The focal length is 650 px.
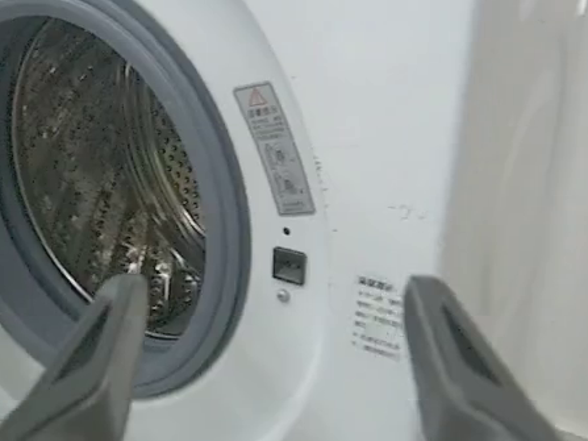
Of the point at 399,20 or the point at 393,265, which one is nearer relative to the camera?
the point at 399,20

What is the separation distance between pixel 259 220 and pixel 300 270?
4.1 centimetres

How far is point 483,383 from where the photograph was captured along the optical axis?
0.085 m

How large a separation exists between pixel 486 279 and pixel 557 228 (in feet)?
1.375

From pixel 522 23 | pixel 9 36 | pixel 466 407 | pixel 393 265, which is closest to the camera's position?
pixel 466 407

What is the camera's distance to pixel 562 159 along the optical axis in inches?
31.99

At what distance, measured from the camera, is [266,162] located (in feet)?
1.293

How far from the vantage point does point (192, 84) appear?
0.406 metres

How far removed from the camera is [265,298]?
1.400 ft

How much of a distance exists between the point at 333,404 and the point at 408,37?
0.220 metres

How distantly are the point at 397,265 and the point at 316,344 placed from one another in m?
0.091

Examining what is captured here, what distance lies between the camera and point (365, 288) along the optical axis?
1.189 ft

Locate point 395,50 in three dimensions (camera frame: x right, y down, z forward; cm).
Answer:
(4.8, -8.2, 31.9)

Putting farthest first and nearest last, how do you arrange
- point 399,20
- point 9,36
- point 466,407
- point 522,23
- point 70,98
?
point 70,98 → point 9,36 → point 522,23 → point 399,20 → point 466,407

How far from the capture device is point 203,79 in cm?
40.1

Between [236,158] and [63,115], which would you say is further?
[63,115]

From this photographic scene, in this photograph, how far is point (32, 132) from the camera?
0.632 m

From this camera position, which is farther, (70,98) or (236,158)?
(70,98)

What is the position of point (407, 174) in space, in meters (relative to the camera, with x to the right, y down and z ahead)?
(0.057, -0.023, 0.333)

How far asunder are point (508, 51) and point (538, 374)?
65.3cm

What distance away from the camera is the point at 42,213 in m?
0.657

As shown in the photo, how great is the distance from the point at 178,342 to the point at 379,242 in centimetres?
19.8

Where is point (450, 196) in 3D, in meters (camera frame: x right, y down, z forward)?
(0.078, -0.012, 0.329)
